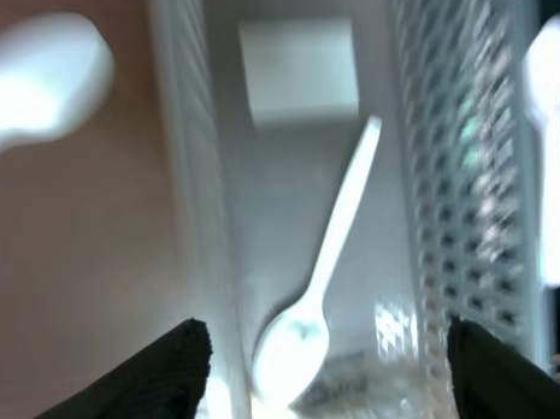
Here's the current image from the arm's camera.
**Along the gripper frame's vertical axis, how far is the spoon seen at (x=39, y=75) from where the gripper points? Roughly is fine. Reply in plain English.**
For the arm to point straight at the spoon seen at (x=39, y=75), its up/down shift in the gripper's own frame is 2 inches up.

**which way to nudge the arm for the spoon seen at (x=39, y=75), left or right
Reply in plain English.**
Relative to the end effector, the spoon seen at (x=39, y=75) falls on the left.

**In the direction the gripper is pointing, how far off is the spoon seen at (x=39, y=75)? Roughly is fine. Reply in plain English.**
The gripper's remaining advance to be level with the spoon seen at (x=39, y=75) is 5 inches.

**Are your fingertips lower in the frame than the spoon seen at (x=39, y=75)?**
Yes.

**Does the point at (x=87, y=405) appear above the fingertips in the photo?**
No.

